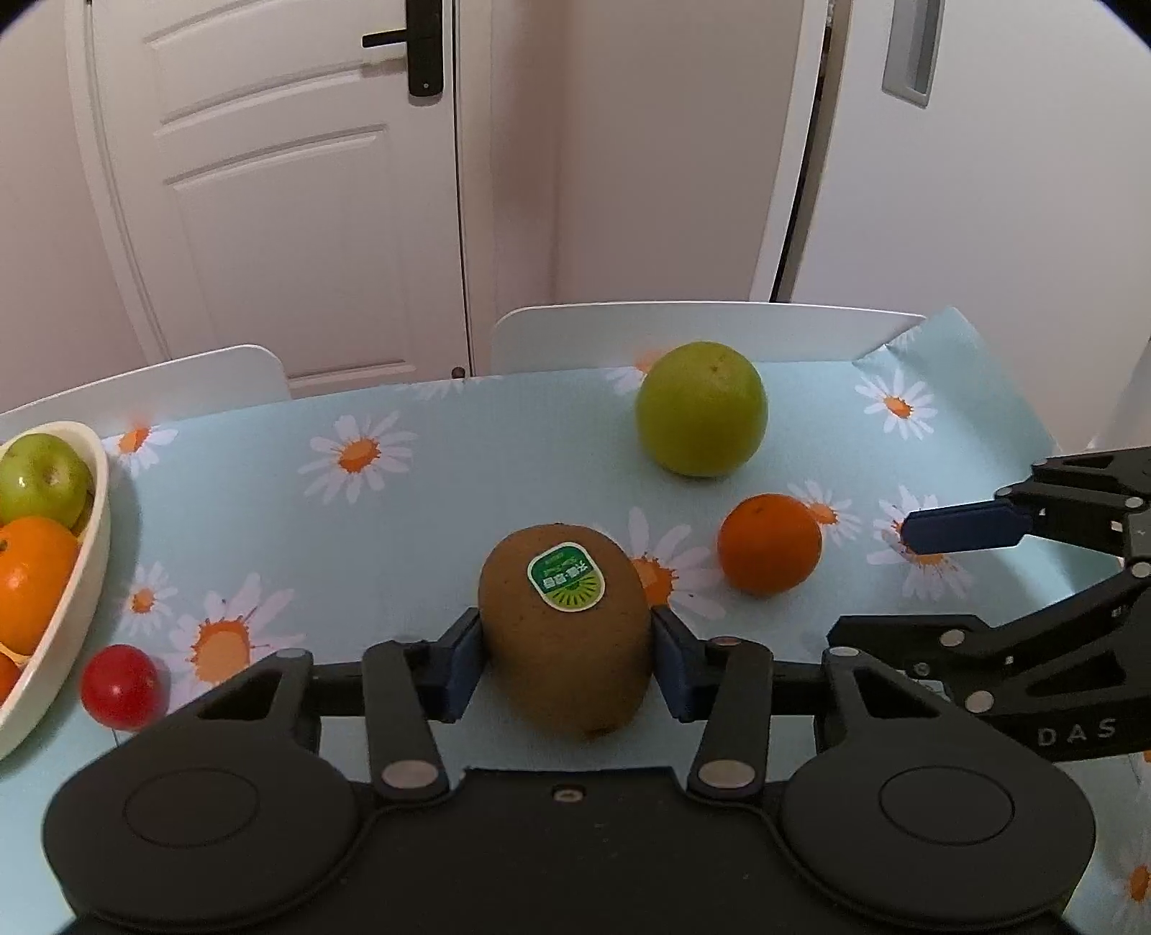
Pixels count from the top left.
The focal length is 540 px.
- If the arm is centered on the small orange located at 769,546 and needs to be centered on the small red fruit located at 129,703, does it move right or left in the camera view?
- Left
- For a person standing where the camera is and facing the same way, which hand, right or left, is farther from the small orange located at 769,546?
- Left
- After spinning the image half a turn, is the small red fruit located at 129,703 on the right-hand side?
- Yes
- Suppose the gripper picks items starting from the bottom of the frame and working up. Which of the small red fruit located at 129,703 or the small orange located at 769,546 does it pick first?
- The small red fruit
